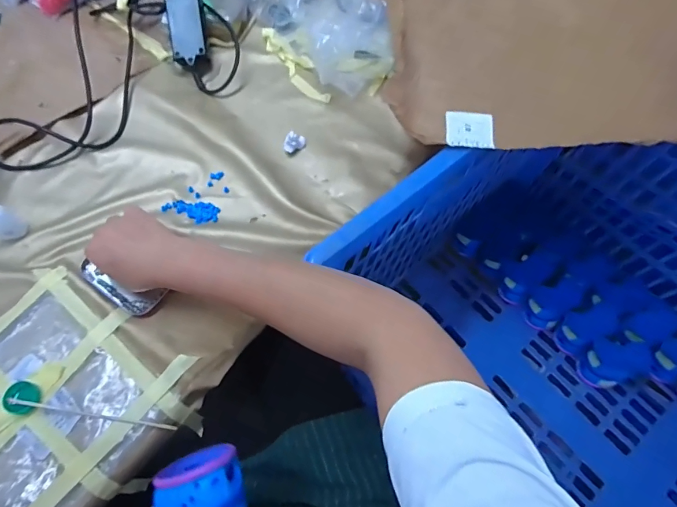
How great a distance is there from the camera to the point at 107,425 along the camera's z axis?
1.309 feet

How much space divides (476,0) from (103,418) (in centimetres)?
73.7

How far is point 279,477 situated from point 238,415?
8.7 cm

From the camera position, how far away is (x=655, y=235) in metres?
0.833

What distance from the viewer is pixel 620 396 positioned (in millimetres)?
871

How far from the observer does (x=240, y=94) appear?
0.612 metres

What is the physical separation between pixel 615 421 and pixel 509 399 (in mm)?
195

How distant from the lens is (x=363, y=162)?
0.588m

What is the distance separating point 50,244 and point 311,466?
41.6 cm

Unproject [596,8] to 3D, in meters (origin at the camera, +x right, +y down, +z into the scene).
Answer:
(0.354, -0.341, 0.623)

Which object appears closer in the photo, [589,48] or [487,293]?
[589,48]

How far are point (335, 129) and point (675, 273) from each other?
2.271ft

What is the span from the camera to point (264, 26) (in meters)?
0.690

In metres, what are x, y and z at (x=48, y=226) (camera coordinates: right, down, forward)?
(-0.365, -0.034, 0.490)

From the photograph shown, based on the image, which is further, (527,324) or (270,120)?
(527,324)

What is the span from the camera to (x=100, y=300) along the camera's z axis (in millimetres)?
453

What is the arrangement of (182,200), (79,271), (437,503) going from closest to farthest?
(437,503) → (79,271) → (182,200)

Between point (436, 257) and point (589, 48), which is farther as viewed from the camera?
point (436, 257)

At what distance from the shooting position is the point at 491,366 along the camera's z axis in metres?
0.876

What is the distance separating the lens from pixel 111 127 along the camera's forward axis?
1.832 ft

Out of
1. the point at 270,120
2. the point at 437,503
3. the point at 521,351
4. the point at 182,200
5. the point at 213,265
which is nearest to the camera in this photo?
the point at 437,503

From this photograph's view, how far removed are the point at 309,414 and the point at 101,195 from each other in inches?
15.35

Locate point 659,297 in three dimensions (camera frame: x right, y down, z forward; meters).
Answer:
(0.619, 0.085, 0.888)
